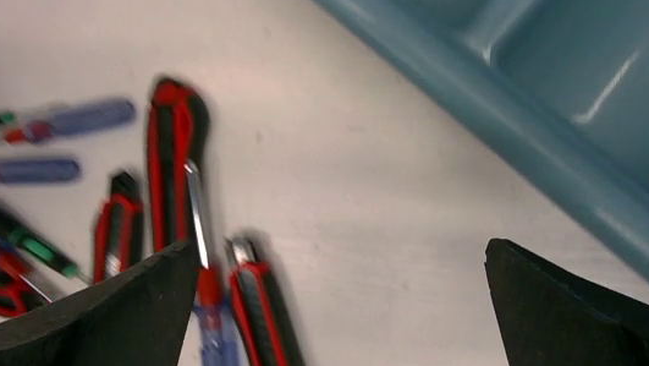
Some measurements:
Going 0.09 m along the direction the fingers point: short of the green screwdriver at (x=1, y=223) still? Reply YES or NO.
YES
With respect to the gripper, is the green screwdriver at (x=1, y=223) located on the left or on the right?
left
